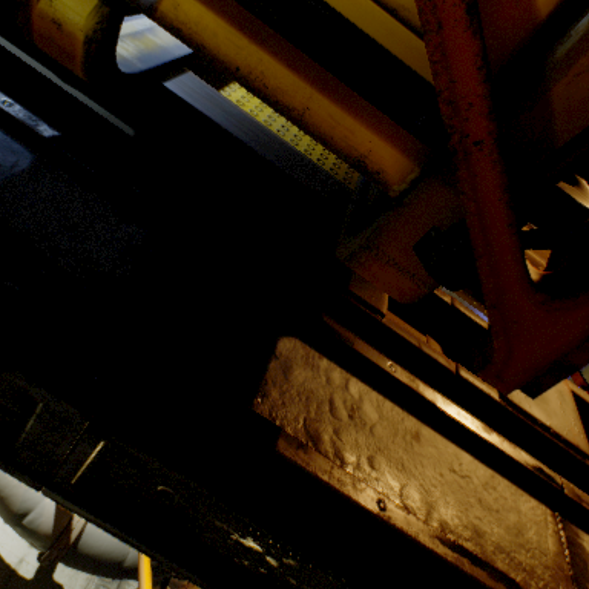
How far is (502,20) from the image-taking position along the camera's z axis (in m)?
0.88

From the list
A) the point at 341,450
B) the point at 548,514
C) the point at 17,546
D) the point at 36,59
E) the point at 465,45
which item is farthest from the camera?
the point at 17,546

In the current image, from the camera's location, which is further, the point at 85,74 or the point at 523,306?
the point at 85,74

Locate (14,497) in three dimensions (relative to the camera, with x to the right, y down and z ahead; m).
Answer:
(-2.65, 1.88, 5.18)

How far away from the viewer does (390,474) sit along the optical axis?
1.52 m

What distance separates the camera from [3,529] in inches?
237

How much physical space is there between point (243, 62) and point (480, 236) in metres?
0.65

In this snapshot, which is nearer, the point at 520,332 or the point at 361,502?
the point at 520,332

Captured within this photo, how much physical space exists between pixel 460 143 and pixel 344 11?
371 millimetres

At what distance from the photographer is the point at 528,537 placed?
5.52 ft

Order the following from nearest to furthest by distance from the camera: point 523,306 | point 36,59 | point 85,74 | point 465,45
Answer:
point 465,45 < point 523,306 < point 85,74 < point 36,59

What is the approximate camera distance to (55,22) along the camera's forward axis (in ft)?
3.64

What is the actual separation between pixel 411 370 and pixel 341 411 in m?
0.48

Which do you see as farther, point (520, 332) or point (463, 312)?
point (463, 312)

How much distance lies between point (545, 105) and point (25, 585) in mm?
6839

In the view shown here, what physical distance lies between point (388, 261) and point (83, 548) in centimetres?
529

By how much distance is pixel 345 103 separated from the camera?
105cm

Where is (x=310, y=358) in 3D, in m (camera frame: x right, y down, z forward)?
(0.06, 0.19, 1.63)

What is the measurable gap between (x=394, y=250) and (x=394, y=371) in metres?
0.61

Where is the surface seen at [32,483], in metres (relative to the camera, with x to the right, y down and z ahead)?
(-0.68, 0.48, 1.41)

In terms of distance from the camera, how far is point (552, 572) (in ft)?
5.40

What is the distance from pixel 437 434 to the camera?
175cm

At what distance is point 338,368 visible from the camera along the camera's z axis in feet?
5.48
